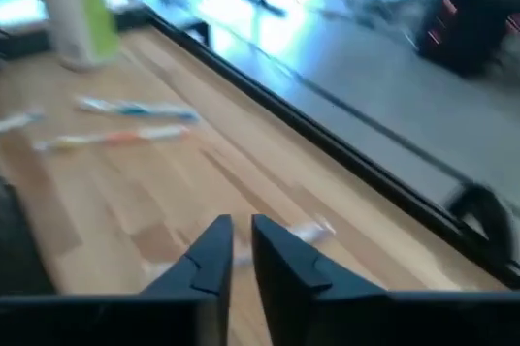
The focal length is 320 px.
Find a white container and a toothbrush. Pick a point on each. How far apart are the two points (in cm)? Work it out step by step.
White container: at (81, 17), depth ≈ 49.8 cm
Toothbrush: at (130, 109), depth ≈ 48.2 cm
Gap across the image ≈ 17.2 cm
Depth gap = 49.8 - 48.2 = 1.6 cm
Straight-line distance = √(gap across the image² + depth gap²) = √(17.2² + 1.6²) = 17.3 cm
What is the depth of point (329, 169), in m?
0.41
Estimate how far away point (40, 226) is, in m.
0.34
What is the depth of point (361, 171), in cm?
39.5
